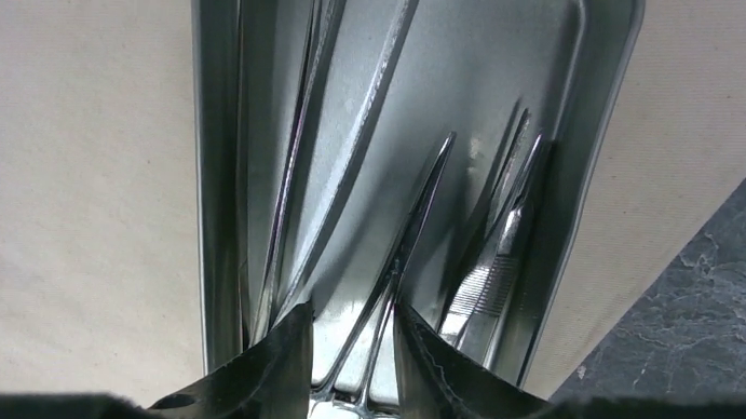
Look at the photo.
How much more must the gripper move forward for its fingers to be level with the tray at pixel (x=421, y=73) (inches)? 1.3 inches
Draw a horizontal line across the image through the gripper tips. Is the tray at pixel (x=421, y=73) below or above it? above
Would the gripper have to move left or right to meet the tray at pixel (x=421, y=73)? right
